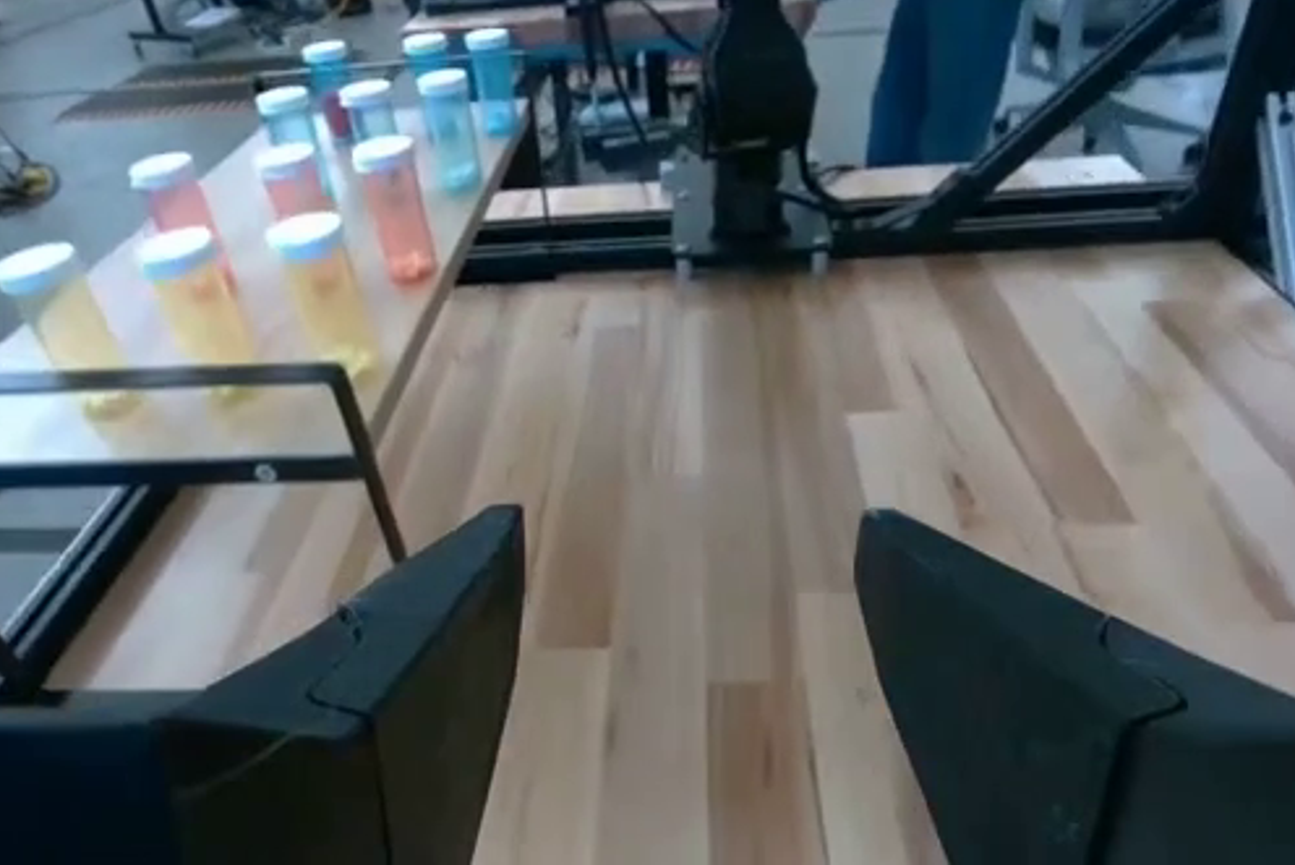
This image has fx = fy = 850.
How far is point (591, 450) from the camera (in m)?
0.508
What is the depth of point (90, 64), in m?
4.566
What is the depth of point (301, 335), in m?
0.355
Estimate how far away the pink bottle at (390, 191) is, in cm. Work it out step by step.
True size ≈ 6.4 cm
Endpoints: (379, 137), (410, 280)
Size in the image = √((410 - 379)² + (280 - 137)²) = 146 px
Depth = focal length × true size / size in the image = 850 × 6.4 / 146 = 37.3 cm
